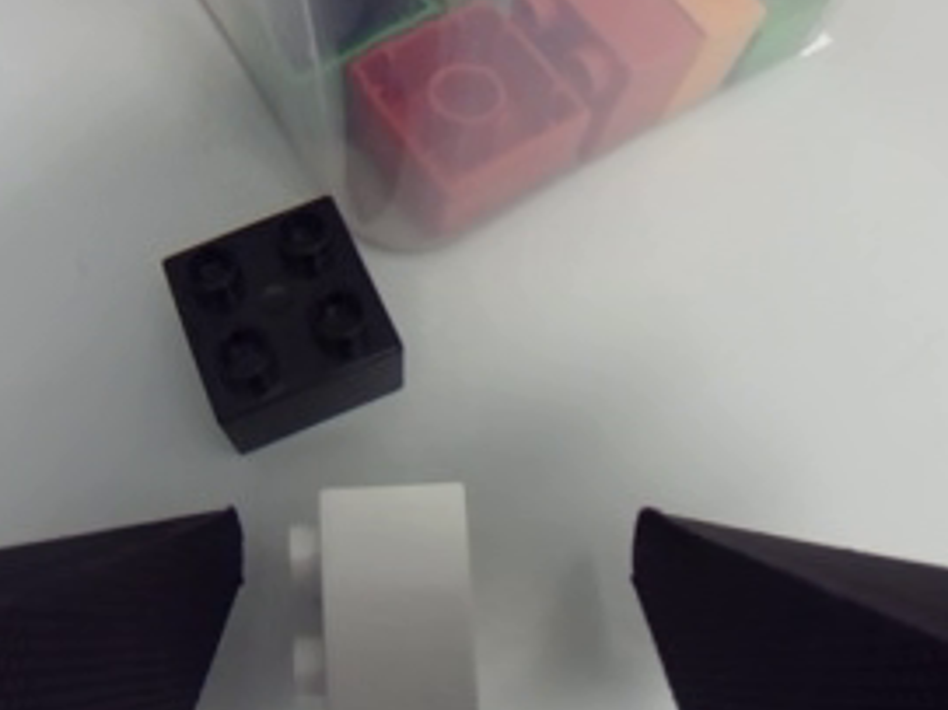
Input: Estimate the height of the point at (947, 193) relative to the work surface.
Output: ~0.0 inches.
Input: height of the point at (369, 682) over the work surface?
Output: ~1.2 inches.
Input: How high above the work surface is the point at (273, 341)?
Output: ~0.9 inches.
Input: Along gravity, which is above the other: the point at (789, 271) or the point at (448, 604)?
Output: The point at (448, 604).
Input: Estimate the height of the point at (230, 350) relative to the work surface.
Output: ~0.7 inches.
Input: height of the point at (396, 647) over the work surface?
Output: ~1.2 inches.
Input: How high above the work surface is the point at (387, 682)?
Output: ~1.2 inches.
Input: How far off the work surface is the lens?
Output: ~5.2 inches.
